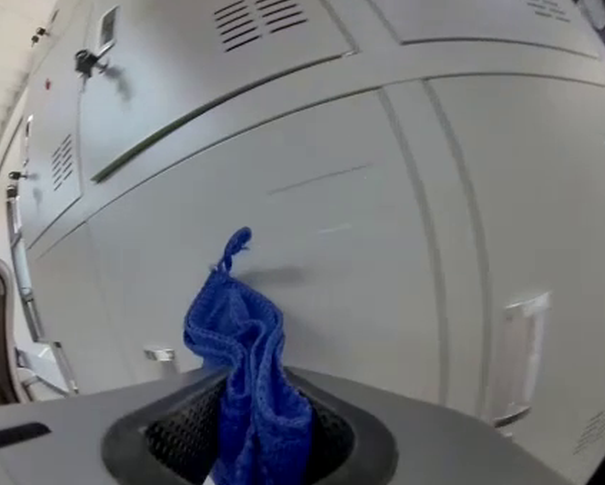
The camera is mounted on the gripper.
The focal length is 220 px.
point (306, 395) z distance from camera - 0.073 meters.
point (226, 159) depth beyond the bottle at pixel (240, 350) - Not in this picture.
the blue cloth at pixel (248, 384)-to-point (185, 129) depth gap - 0.058 meters.
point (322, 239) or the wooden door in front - Not in frame.
